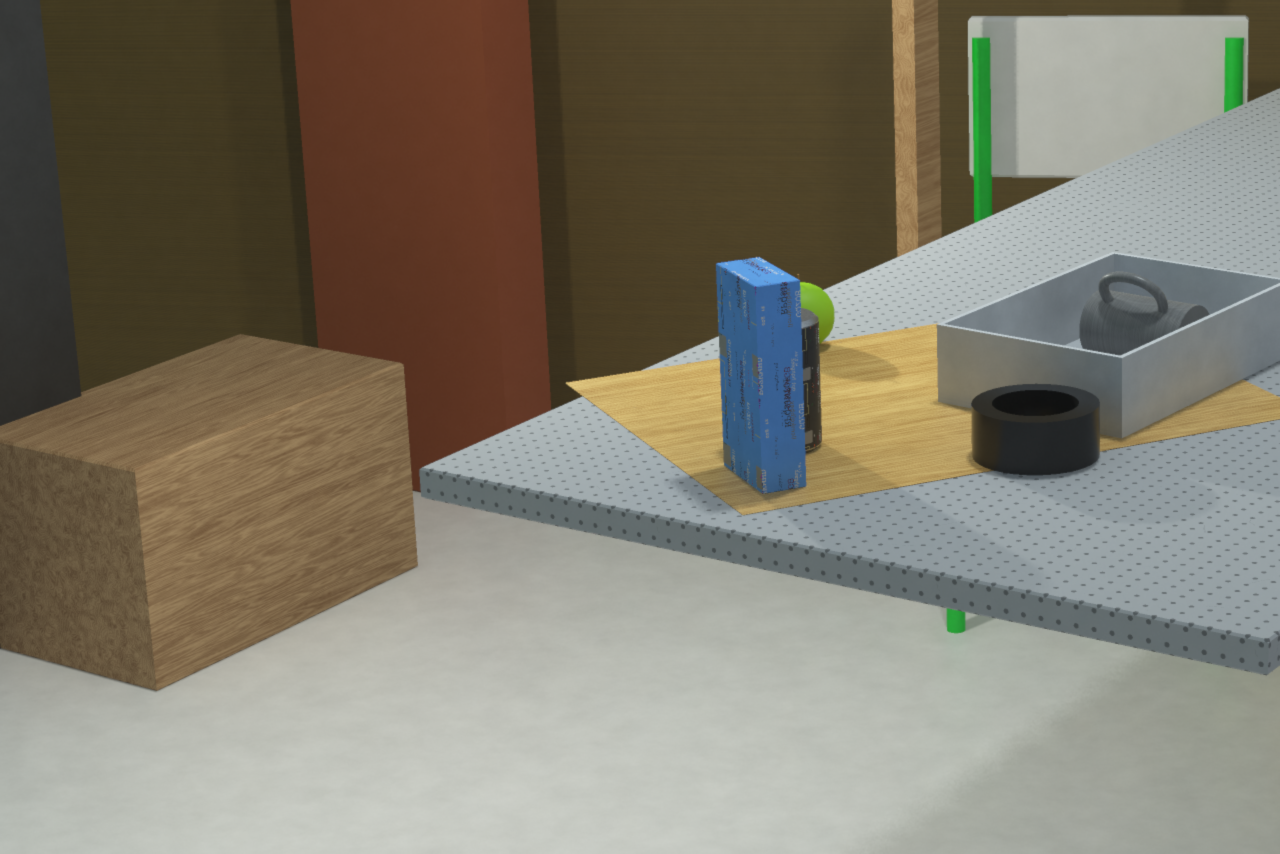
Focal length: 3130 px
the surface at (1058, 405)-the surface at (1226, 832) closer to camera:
the surface at (1058, 405)
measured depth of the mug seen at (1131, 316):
2.96 m
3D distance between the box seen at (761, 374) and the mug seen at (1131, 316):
0.47 m
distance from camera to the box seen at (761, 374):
2.66 m
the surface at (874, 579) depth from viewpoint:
2.53 m
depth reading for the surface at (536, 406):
5.28 m
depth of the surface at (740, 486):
2.71 m
